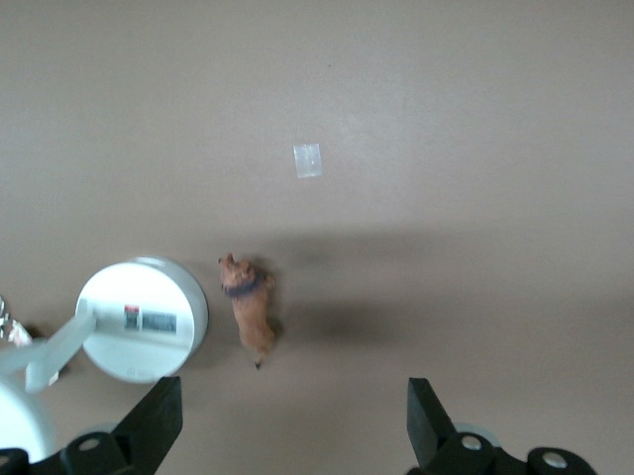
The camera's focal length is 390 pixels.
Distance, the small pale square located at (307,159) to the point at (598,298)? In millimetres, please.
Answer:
roughly 307 millimetres
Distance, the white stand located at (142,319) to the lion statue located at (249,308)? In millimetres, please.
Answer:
roughly 119 millimetres
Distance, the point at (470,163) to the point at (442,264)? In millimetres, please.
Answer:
roughly 97 millimetres
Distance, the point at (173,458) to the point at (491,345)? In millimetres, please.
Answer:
roughly 360 millimetres
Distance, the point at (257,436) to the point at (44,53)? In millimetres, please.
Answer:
roughly 436 millimetres
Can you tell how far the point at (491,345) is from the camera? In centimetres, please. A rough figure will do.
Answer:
roughly 38 centimetres
